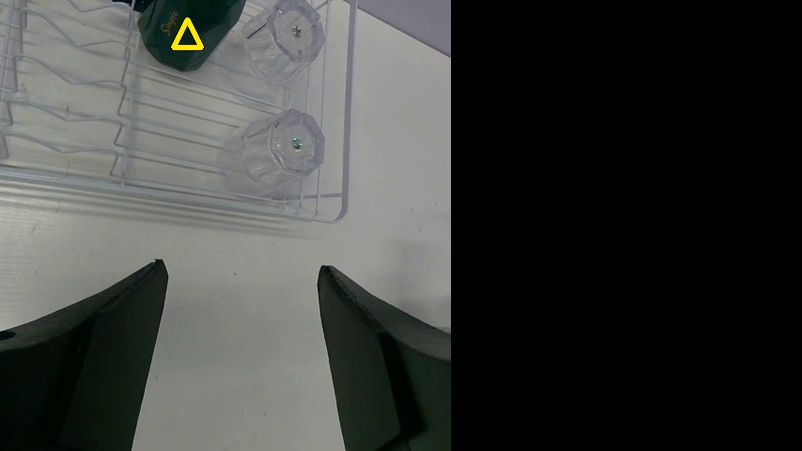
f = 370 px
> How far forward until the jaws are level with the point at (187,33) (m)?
0.270 m
